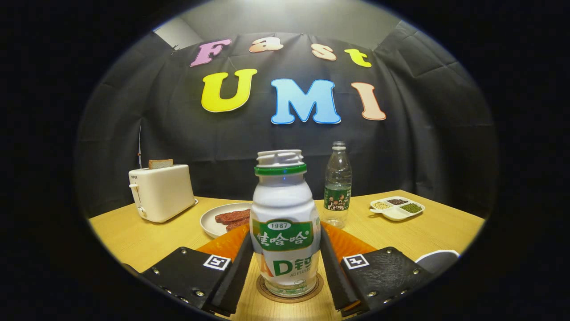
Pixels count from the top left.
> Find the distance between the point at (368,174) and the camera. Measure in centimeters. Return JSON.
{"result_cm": 68.2}
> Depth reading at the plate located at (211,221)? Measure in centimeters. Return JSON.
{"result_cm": 25.8}
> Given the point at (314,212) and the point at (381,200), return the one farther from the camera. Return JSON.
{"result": "point at (381,200)"}
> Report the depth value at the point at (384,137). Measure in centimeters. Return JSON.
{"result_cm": 68.7}
